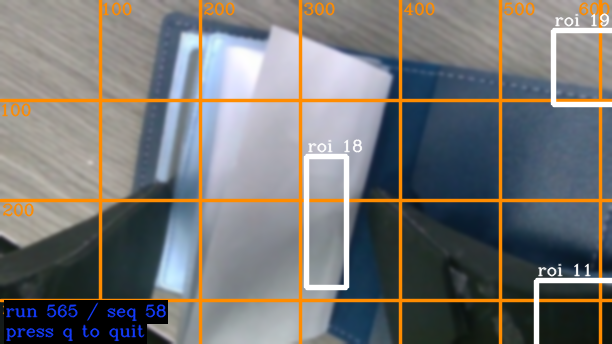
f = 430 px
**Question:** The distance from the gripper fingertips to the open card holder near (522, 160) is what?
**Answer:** 3.2 in from the fingertips.

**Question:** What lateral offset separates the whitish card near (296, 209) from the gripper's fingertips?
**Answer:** My estimate is 0.4 in right.

